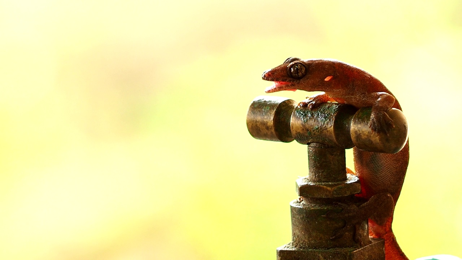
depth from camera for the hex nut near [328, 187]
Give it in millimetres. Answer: 260mm.
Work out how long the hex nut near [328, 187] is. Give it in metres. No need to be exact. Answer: 0.02m.
